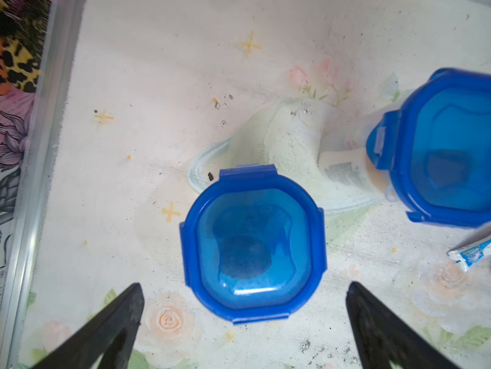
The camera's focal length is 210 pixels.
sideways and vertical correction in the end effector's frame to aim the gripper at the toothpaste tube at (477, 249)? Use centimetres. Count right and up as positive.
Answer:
+29.9, -10.9
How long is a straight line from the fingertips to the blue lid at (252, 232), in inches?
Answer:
1.3
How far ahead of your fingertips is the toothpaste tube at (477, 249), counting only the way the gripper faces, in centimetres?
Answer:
13.7
